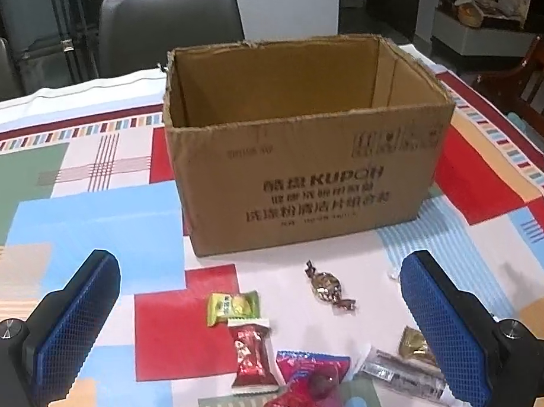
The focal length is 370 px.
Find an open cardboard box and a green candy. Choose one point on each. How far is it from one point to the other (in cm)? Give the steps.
Open cardboard box: at (306, 177), depth ≈ 28.6 cm
Green candy: at (233, 307), depth ≈ 28.2 cm
Gap across the image ≈ 12.3 cm
Depth gap = 28.6 - 28.2 = 0.4 cm
Total distance = sqrt(gap across the image^2 + depth gap^2) = sqrt(12.3^2 + 0.4^2) = 12.3 cm
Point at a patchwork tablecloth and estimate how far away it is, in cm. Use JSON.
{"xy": [45, 200], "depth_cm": 40.2}
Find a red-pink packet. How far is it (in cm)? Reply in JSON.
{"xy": [312, 387], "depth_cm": 20.7}
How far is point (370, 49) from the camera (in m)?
0.381
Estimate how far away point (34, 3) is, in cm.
125.5
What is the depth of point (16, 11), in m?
1.251
